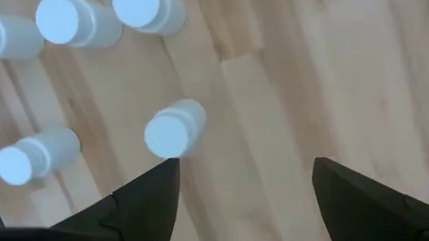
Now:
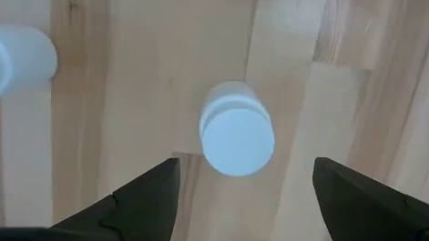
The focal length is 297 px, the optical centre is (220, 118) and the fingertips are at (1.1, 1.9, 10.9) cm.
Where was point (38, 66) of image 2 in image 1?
[66, 146]
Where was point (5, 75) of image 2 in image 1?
[47, 160]
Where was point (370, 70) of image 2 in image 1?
[261, 48]
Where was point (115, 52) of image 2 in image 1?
[105, 118]
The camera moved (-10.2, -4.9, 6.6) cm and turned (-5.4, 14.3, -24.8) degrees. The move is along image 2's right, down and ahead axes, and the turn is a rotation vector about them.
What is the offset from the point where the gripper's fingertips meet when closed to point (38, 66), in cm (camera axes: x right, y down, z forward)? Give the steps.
In image 1: (66, 146)
Lens distortion: small
Without the rotation = (66, 146) rotated by (5.4, -14.3, 24.8) degrees = (-34, 23)
Shift in x = -34 - 38 = -72 px
Pixels from centre = -34 - 220 = -254 px
Depth = (focal length * move right - pixels from centre * move ahead) / shift = (297 * (-10.2) - (-254) * 6.6) / (-72) = (-3029.4 - (-1676.4)) / (-72) = -1353 / (-72) = 18.8 cm
Right of the camera = (x - centre x) * depth / focal length = (38 - 220) * 18.8 / 297 = -11.5 cm
Down from the camera = (y - centre y) * depth / focal length = (66 - 118) * 18.8 / 297 = -3.3 cm
From the fingertips = (right, down, depth) - fingertips = (-11.5, -3.3, 18.8) - (1.1, 1.9, 10.9) = (-12.6, -5.2, 7.9) cm
Is that point where the fingertips would close? no
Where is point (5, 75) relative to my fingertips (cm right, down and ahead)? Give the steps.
In image 1: (47, 160)
Lens distortion: small
Without the rotation = (47, 160) rotated by (5.4, -14.3, 24.8) degrees = (-66, 27)
Shift in x = -66 - 5 = -71 px
Pixels from centre = -66 - 220 = -286 px
Depth = (focal length * move right - pixels from centre * move ahead) / shift = (297 * (-10.2) - (-286) * 6.6) / (-71) = (-3029.4 - (-1887.6)) / (-71) = -1141.8 / (-71) = 16.1 cm
Right of the camera ~ -11.8 cm
Down from the camera ~ -2.4 cm
From the fingertips = (right, down, depth) - fingertips = (-11.8, -2.4, 16.1) - (1.1, 1.9, 10.9) = (-12.9, -4.3, 5.2) cm
Is that point where the fingertips would close? no
